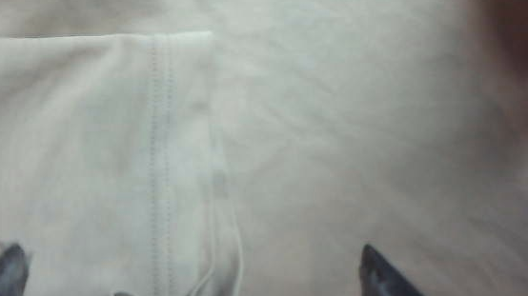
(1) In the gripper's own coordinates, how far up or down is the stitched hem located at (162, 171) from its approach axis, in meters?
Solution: 0.035 down
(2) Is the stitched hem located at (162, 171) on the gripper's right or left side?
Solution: left
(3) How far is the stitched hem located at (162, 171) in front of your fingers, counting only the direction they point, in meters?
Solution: 0.071
